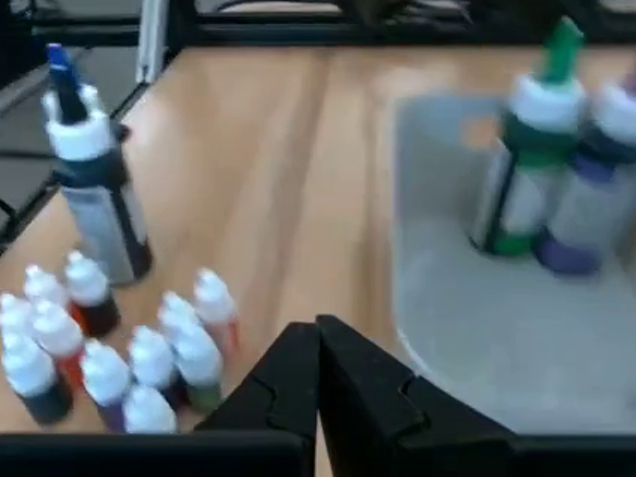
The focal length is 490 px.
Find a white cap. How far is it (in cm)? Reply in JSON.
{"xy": [147, 410], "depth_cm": 17.4}
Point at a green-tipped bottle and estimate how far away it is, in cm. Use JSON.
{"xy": [546, 102], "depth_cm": 21.7}
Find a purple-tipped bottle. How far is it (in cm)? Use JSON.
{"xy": [627, 135], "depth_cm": 21.0}
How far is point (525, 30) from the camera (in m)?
0.521
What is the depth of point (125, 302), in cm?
27.2
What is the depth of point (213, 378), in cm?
20.1
